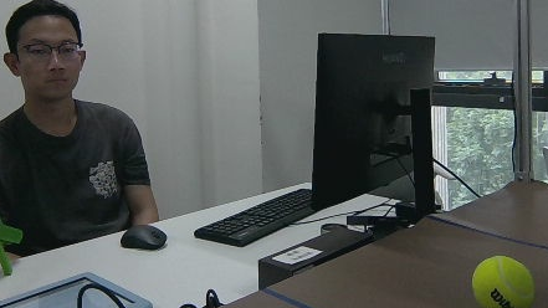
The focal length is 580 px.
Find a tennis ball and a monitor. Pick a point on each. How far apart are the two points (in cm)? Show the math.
Tennis ball: at (502, 283), depth ≈ 65.2 cm
Monitor: at (367, 128), depth ≈ 114.5 cm
Difference in the image plane ≈ 16.5 cm
Depth difference = 114.5 − 65.2 = 49.3 cm
Distance = √(difference in the image plane² + depth difference²) = √(16.5² + 49.3²) = 52.0 cm
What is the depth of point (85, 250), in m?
1.25
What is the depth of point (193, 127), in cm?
267.5
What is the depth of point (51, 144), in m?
1.47
